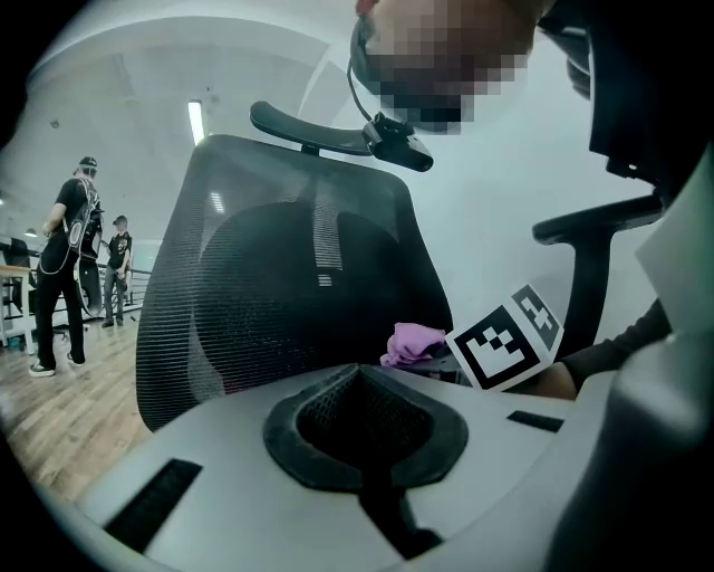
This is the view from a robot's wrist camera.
The cloth near (413, 341) lies at roughly 21.5 cm from the camera.
The nearer to the camera, of point (393, 277) and point (286, 417), is point (286, 417).
From the viewpoint of this photo, point (338, 139) is 34.6 cm away.
